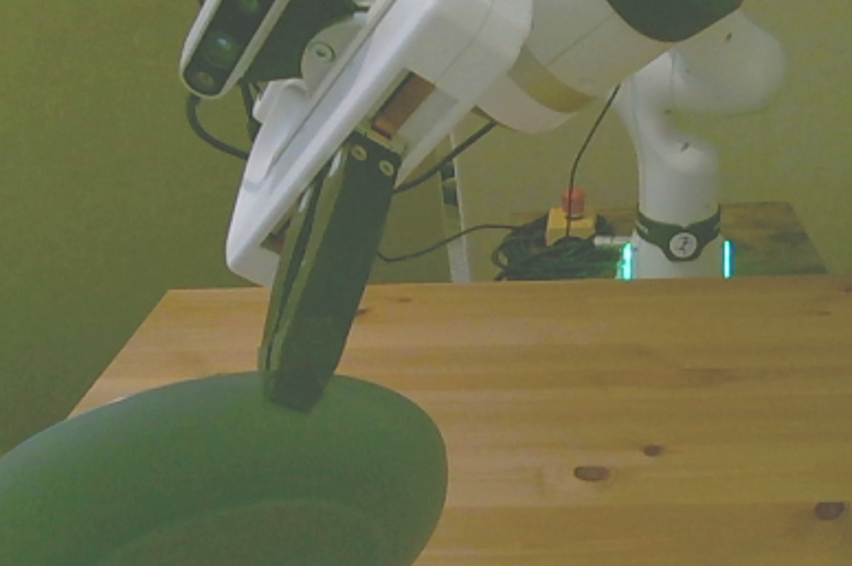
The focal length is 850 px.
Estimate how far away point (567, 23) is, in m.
0.418
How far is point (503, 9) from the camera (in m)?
0.277
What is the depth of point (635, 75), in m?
0.450
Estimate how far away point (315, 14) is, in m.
0.362
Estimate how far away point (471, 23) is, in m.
0.272
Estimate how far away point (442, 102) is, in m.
0.309
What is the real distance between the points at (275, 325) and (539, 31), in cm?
22.1
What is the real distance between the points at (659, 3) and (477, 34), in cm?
15.5
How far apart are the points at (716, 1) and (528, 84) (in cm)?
10.6
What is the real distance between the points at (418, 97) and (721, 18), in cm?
18.1
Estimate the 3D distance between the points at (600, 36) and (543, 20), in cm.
3.0
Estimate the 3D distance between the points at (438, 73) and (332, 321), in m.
0.093
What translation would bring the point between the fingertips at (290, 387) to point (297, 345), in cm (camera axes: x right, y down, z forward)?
0.3, -1.4, -0.3
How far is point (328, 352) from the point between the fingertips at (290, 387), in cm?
1.7
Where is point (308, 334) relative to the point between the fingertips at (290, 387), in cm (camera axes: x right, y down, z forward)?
0.6, -1.8, 0.0
